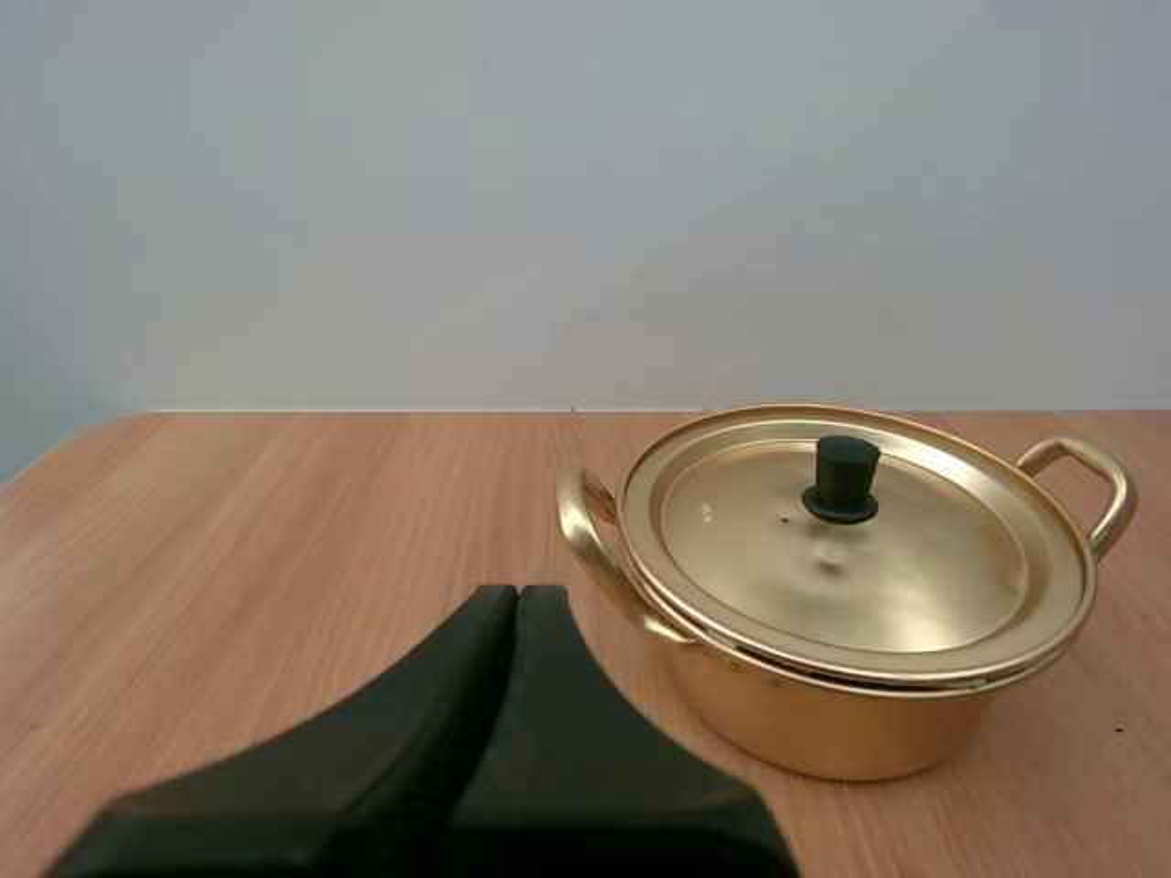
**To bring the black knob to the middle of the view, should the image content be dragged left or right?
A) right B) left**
B

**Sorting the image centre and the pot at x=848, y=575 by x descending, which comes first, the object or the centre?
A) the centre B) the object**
B

